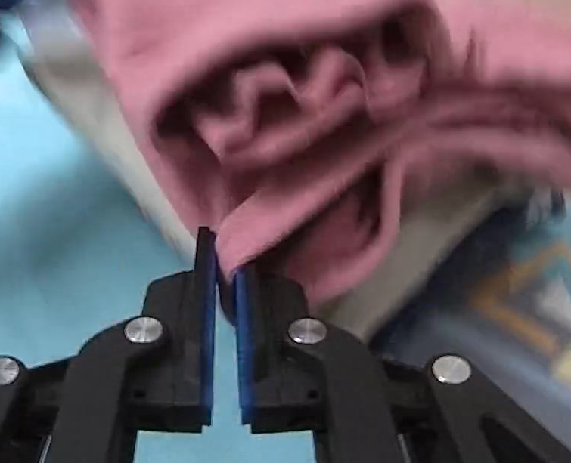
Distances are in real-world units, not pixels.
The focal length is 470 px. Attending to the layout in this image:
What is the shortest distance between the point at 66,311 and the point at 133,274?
0.154 ft

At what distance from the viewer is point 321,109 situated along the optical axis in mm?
111

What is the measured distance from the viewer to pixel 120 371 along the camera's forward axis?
0.069 m

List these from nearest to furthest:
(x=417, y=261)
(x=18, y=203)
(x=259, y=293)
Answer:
(x=259, y=293) < (x=417, y=261) < (x=18, y=203)

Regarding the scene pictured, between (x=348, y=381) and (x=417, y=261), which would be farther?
(x=417, y=261)

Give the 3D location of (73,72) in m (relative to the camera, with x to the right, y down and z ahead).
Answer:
(-0.104, -0.076, 0.204)

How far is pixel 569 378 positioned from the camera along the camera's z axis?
0.750 ft

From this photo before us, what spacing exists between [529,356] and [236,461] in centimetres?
16.7

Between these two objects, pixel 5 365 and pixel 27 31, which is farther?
pixel 27 31

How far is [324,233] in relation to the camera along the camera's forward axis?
0.130 metres

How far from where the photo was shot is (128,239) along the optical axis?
0.276 metres

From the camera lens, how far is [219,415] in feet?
0.734

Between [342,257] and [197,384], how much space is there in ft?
0.218

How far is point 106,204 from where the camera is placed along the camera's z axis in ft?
0.954

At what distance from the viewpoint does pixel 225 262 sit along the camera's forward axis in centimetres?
11.0

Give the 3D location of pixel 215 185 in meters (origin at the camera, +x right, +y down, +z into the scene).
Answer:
(-0.019, -0.013, 0.126)

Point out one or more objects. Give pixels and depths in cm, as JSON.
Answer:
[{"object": "folded pink garment", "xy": [341, 66], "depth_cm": 11.0}, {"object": "patterned mat", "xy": [560, 322], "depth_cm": 25.6}, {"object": "blue bed cover", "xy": [8, 186], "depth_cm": 31.5}]

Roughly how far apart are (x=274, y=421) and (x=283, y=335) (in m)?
0.017
